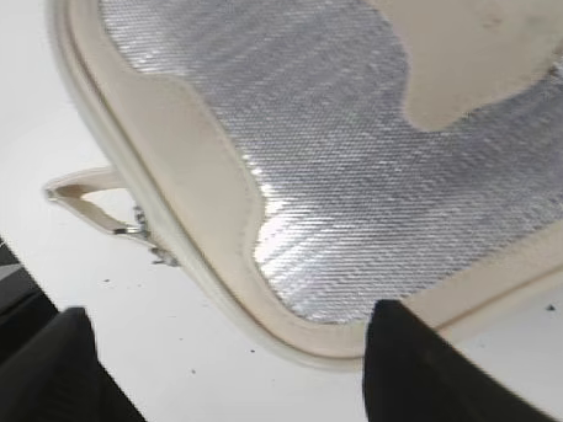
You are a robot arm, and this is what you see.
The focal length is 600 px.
Break down the path from the hand to the bag located at [338, 133] into its three gripper-frame parts.
Should be 3.4 cm right, 2.3 cm up and 8.1 cm forward.
